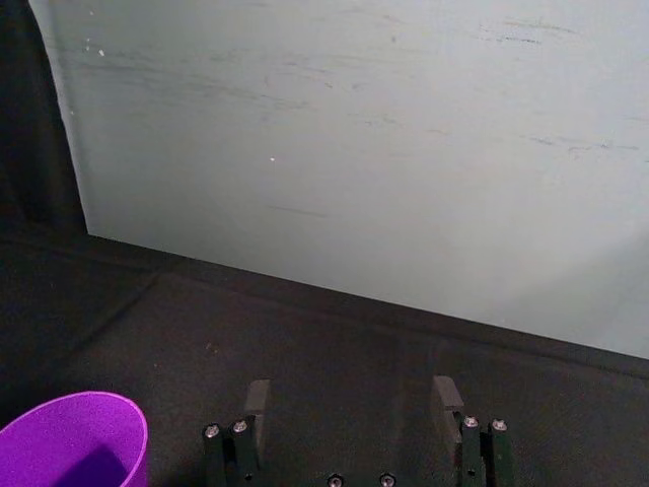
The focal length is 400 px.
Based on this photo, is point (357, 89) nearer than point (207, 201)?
Yes

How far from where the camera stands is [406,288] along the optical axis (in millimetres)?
756

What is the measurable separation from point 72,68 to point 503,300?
89.0 centimetres

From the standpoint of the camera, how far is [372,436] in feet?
0.935

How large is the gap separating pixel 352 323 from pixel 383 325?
3.1 cm

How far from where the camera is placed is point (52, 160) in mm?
750

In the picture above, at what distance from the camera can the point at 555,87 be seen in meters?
0.556

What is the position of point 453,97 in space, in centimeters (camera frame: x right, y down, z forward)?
(19.4, -21.9, 59.3)

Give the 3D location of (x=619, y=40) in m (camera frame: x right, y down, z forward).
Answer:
(0.385, -0.266, 0.516)

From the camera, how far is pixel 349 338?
14.62 inches

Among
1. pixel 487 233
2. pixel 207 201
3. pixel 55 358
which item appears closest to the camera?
pixel 55 358

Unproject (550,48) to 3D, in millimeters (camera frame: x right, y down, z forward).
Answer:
(308, -267, 538)

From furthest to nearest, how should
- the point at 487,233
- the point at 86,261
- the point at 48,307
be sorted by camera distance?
the point at 487,233 → the point at 86,261 → the point at 48,307

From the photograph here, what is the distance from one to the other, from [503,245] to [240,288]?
1.538 ft

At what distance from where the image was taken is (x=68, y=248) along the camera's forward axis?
1.499 ft

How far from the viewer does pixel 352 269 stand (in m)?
0.766

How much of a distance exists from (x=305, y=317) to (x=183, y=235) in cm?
52.1

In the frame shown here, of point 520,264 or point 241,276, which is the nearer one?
point 241,276

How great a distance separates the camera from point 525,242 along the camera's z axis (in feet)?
2.175

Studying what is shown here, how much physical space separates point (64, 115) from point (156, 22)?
0.274m

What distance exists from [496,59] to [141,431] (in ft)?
1.995

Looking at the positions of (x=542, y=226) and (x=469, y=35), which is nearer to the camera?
(x=469, y=35)

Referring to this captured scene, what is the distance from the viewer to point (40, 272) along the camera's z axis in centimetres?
41.2
